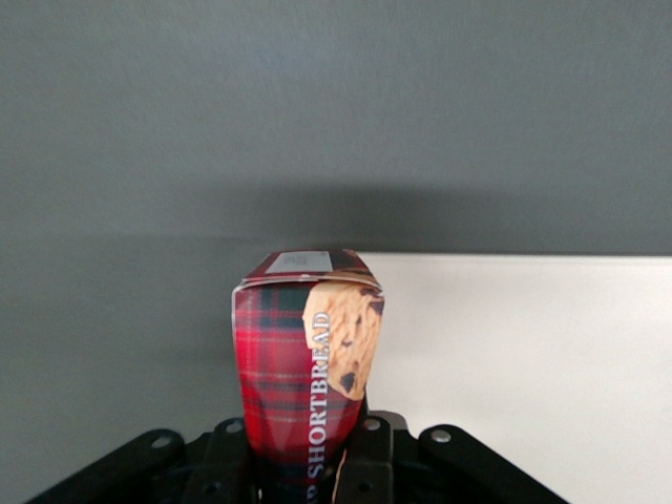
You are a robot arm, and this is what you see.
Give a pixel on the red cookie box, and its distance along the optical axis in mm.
<307, 362>, 92 millimetres

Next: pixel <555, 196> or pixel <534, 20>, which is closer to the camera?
pixel <534, 20>

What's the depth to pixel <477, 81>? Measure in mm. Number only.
207

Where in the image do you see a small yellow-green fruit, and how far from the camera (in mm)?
Not visible.

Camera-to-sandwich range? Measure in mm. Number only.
Can't see any sandwich.

